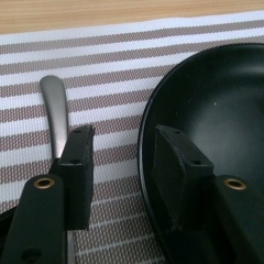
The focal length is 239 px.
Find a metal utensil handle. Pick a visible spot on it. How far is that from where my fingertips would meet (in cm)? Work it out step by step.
Where the fingertips would meet: pixel (124, 146), depth ≈ 11.2 cm
Metal utensil handle: pixel (54, 108), depth ≈ 17.3 cm
Ahead = object depth - fingertip depth = 17.3 - 11.2 = 6.1 cm
Right of the fingertips ≈ -4.5 cm
Down from the fingertips ≈ -2.4 cm
Total distance = √(ahead² + right² + down²) = √(6.1² + (-4.5)² + (-2.4)²) = 8.0 cm
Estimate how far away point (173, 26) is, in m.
0.233
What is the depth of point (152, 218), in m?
0.117
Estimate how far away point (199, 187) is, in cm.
7.6
